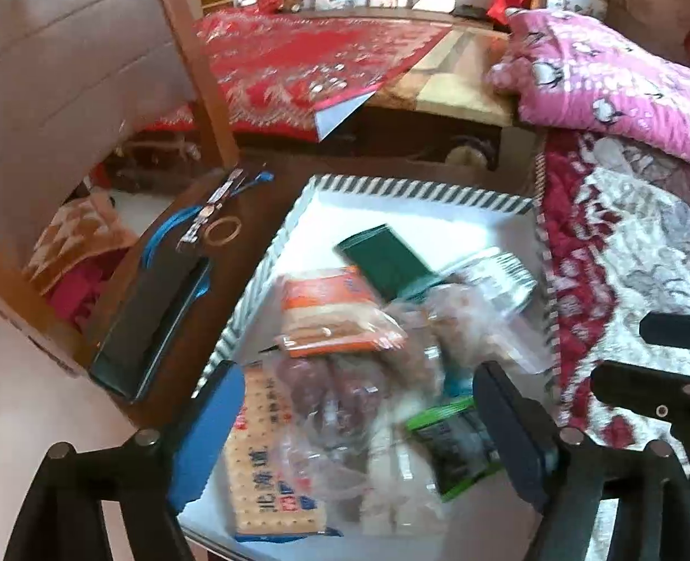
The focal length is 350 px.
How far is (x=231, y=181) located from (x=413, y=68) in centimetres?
46.8

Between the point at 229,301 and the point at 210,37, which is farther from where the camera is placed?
the point at 210,37

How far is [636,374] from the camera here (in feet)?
0.30

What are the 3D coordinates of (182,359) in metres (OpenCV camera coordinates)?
(-0.137, 0.067, 0.261)

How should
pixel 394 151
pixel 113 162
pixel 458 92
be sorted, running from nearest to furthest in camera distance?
pixel 458 92 < pixel 394 151 < pixel 113 162

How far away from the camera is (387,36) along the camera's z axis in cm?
82.9

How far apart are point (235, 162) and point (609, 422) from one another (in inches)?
20.03

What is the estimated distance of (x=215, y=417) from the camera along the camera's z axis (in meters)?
0.09

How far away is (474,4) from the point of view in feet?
4.28

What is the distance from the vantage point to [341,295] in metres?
0.22

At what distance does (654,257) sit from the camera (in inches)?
11.05

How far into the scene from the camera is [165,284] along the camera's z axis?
30.2 centimetres

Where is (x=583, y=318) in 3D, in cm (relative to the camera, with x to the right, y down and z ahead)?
(21.1, 3.6, 25.1)

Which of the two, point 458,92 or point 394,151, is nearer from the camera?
point 458,92

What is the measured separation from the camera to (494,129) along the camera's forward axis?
50.5 centimetres

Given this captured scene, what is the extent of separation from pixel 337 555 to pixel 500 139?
0.61 metres

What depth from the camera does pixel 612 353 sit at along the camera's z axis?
22.6 centimetres

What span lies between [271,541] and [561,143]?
0.59m

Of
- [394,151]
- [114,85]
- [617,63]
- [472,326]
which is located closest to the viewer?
[472,326]

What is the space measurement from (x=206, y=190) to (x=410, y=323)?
12.82 inches

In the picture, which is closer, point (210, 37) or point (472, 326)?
point (472, 326)

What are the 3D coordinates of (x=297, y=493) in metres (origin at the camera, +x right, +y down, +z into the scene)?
(-0.027, 0.118, 0.164)

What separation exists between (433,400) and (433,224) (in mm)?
185
